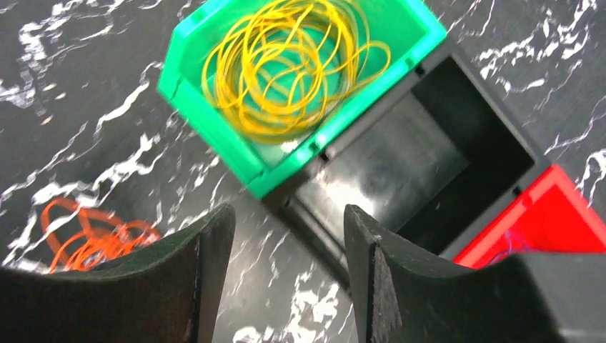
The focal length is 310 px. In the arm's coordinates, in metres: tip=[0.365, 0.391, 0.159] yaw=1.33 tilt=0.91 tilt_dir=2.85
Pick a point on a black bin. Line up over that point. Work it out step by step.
Black bin: pixel (400, 164)
Going straight down, the gripper lands at: (285, 202)
Gap right in the picture ~ 0.109 m
Gap up in the picture ~ 0.031 m
Picture right, in the arm's axes = (cos(yaw), sin(yaw)) = (cos(1.33), sin(1.33)) = (0.238, 0.971)
Picture up, in the arm's axes = (-sin(yaw), cos(yaw)) = (-0.971, 0.238)
Move = gap right * picture right + gap up * picture up = 0.109 * (0.238, 0.971) + 0.031 * (-0.971, 0.238) = (-0.004, 0.113) m
New position = tip + move = (0.365, 0.391) + (-0.004, 0.113) = (0.361, 0.504) m
Length of the move = sqrt((-0.004)**2 + 0.113**2) = 0.113 m
Lined up before moving (within 0.02 m)? 0.113 >= 0.02, so no
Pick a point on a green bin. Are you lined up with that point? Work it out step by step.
Green bin: pixel (215, 29)
Going straight down, the gripper lands at: (285, 202)
Gap right in the picture ~ -0.048 m
Gap up in the picture ~ 0.122 m
Picture right, in the arm's axes = (cos(yaw), sin(yaw)) = (cos(1.33), sin(1.33)) = (0.238, 0.971)
Picture up, in the arm's axes = (-sin(yaw), cos(yaw)) = (-0.971, 0.238)
Move = gap right * picture right + gap up * picture up = -0.048 * (0.238, 0.971) + 0.122 * (-0.971, 0.238) = (-0.130, -0.018) m
New position = tip + move = (0.365, 0.391) + (-0.130, -0.018) = (0.235, 0.373) m
Length of the move = sqrt((-0.130)**2 + (-0.018)**2) = 0.131 m
Lined up (within 0.02 m)? 0.131 >= 0.02, so no
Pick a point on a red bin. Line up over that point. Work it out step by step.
Red bin: pixel (544, 222)
Going straight down, the gripper lands at: (285, 202)
Gap right in the picture ~ 0.218 m
Gap up in the picture ~ -0.022 m
Picture right, in the arm's axes = (cos(yaw), sin(yaw)) = (cos(1.33), sin(1.33)) = (0.238, 0.971)
Picture up, in the arm's axes = (-sin(yaw), cos(yaw)) = (-0.971, 0.238)
Move = gap right * picture right + gap up * picture up = 0.218 * (0.238, 0.971) + (-0.022) * (-0.971, 0.238) = (0.073, 0.206) m
New position = tip + move = (0.365, 0.391) + (0.073, 0.206) = (0.438, 0.597) m
Length of the move = sqrt(0.073**2 + 0.206**2) = 0.219 m
Lined up before moving (within 0.02 m)? 0.219 >= 0.02, so no
